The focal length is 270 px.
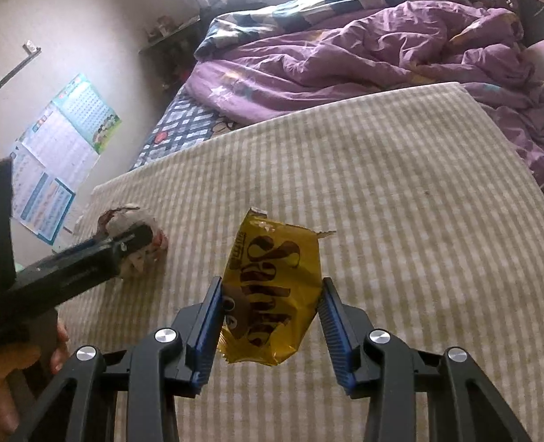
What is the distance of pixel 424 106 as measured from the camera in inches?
8.80

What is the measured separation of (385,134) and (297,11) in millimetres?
1400

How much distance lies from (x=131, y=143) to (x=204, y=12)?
138.7 centimetres

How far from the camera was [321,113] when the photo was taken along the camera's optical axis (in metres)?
0.265

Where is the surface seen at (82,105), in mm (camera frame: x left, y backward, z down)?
(1380, -1486, -837)

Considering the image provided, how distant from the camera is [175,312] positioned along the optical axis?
7.70 inches

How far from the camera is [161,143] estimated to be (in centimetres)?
107.1

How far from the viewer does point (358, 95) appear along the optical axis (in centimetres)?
72.9

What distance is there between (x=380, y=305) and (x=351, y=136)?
154 millimetres

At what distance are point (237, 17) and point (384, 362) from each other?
1.945 m

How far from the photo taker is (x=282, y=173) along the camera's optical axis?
237 mm

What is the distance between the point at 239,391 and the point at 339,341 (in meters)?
0.105

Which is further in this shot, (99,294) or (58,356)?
(99,294)

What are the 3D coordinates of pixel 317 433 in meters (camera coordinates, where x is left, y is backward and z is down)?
(-0.026, -0.118, 0.121)

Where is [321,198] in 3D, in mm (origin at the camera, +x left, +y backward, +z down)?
(-39, -208, -17)

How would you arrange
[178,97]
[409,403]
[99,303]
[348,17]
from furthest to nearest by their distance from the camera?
[178,97] → [348,17] → [99,303] → [409,403]

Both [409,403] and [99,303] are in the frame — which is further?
[99,303]

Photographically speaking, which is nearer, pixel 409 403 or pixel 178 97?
pixel 409 403

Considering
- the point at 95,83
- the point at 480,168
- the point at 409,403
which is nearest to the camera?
the point at 409,403

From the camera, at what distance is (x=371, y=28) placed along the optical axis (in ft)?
2.611

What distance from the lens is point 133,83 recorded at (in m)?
1.991

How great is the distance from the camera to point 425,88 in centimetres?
23.7

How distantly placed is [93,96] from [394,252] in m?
2.239
